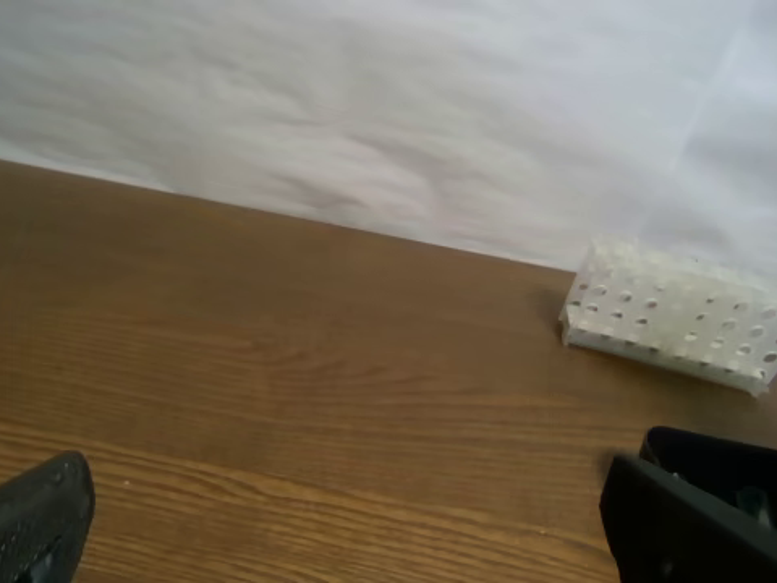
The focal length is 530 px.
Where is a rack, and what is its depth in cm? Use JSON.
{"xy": [679, 316], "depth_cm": 45.2}
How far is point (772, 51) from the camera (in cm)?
51.0
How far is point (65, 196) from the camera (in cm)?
58.9
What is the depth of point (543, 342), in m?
0.488
